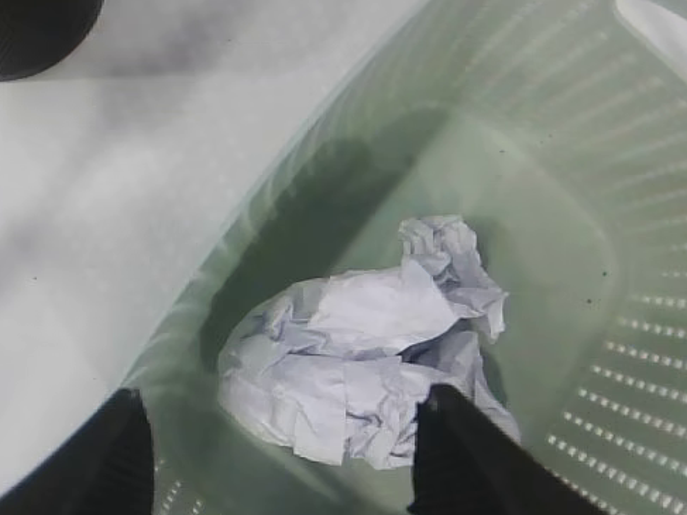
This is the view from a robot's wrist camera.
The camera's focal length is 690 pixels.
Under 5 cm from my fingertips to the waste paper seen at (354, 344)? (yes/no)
no
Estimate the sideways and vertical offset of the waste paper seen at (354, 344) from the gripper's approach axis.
2.5 cm right / 4.4 cm down
